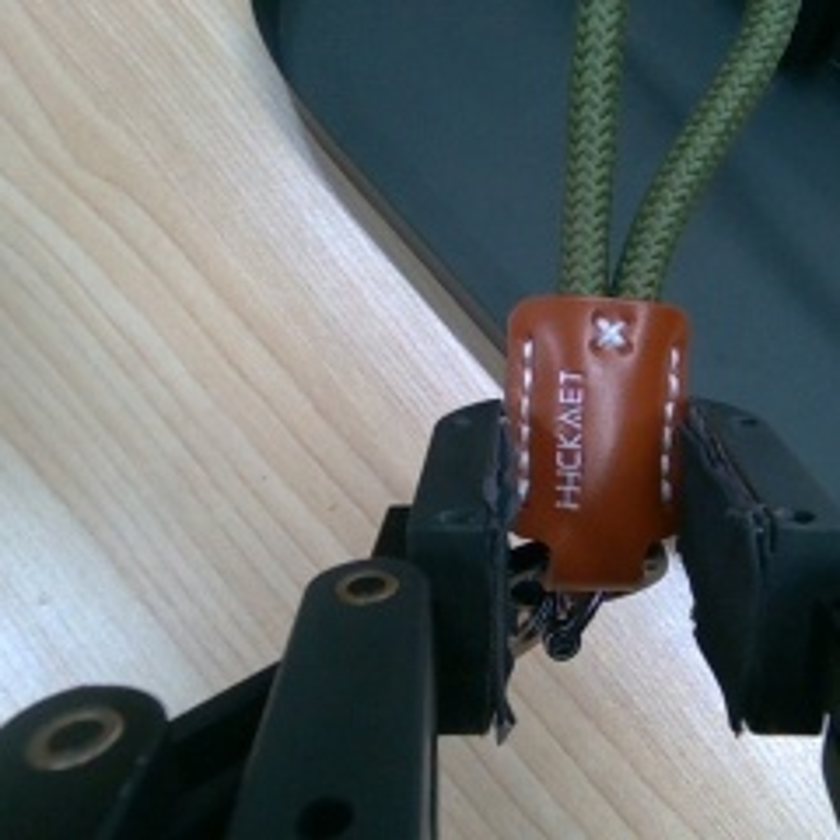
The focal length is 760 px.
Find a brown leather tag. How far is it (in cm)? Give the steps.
Pixel: (596, 348)
Edge pixels: (585, 591), (599, 297)
Apparent size = √((599 − 585)² + (591 − 297)²) = 294 px
Actual size ≈ 3.3 cm
Distance = focal length × actual size / apparent size = 760 × 3.3 / 294 = 8.5 cm
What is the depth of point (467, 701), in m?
0.075
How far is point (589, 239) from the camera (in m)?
0.086
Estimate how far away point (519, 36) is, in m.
0.257
